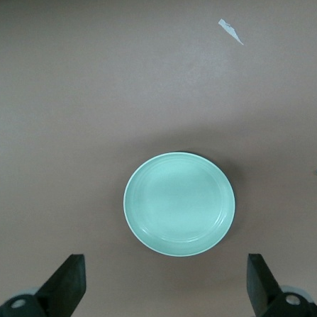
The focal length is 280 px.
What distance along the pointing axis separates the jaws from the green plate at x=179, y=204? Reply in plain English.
Roughly 335 millimetres.
